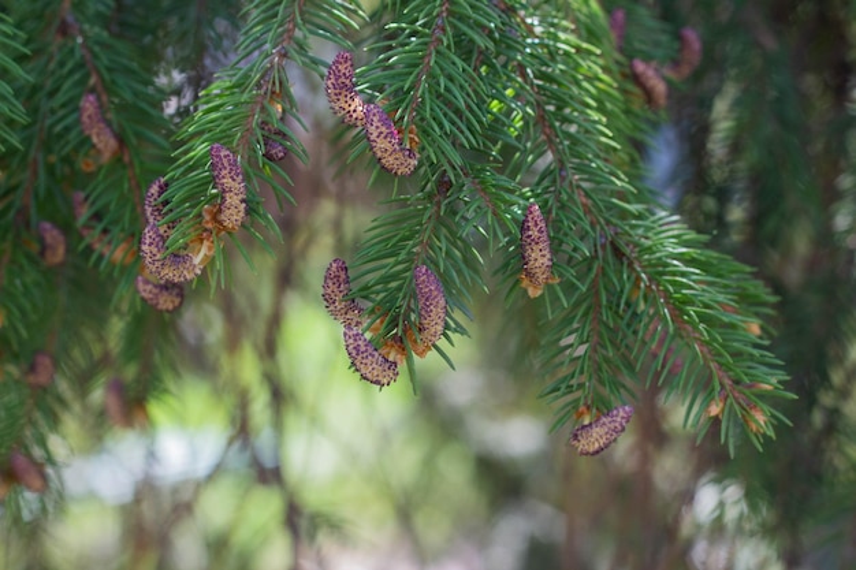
- How wide is the immature cone located at (535, 252) from the gripper's point of view? Measure in cm.
- 0.8 cm
- How far back from the lens is the immature cone located at (535, 252)? Measure in cm.
- 39.0 cm
